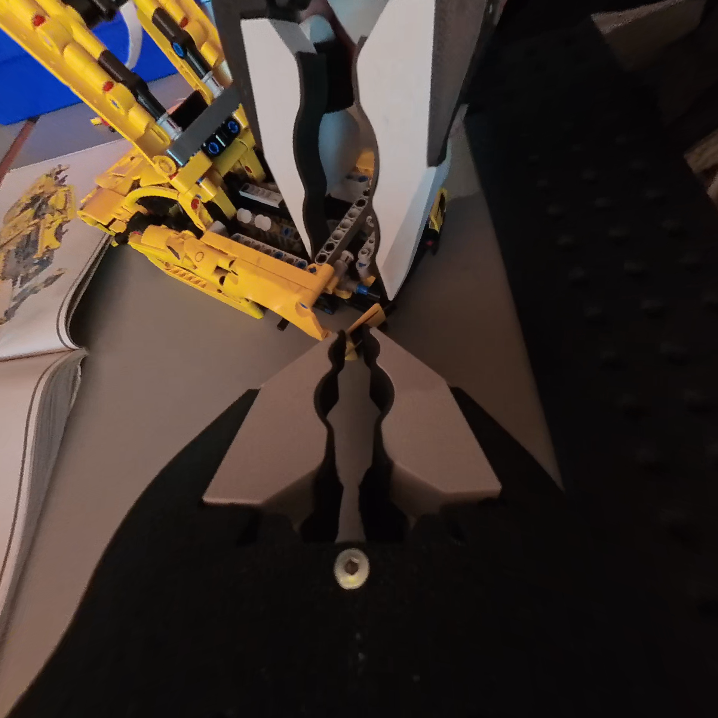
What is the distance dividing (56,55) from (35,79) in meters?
0.413

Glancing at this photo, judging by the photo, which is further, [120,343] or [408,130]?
[120,343]

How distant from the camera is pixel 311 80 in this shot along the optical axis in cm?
11.2

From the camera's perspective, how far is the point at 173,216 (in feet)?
0.635

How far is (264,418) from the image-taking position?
0.084 m

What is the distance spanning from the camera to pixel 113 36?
322 mm

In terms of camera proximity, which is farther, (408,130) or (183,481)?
(408,130)

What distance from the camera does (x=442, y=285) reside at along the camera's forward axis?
18.4 centimetres

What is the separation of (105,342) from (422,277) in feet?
0.760

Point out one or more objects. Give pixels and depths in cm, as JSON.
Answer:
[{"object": "dark perforated panel", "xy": [622, 272], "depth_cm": 14.6}, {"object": "beige worktop", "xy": [163, 389], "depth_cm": 19.7}, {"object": "blue container", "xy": [35, 77], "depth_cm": 35.1}, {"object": "open instruction booklet", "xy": [35, 249], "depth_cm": 27.1}, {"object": "part-built lego model", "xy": [217, 256], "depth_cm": 16.2}]

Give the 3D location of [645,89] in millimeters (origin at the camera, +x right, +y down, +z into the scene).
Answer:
(173, -163, 182)

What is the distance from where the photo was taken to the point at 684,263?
14.0 centimetres

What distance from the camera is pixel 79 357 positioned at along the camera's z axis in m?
0.213

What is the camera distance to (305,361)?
0.108 meters

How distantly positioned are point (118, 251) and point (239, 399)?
0.259m

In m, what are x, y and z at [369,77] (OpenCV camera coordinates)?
(0.003, -0.090, 0.097)

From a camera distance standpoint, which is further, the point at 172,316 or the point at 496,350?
the point at 172,316

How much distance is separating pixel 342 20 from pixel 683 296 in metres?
0.181
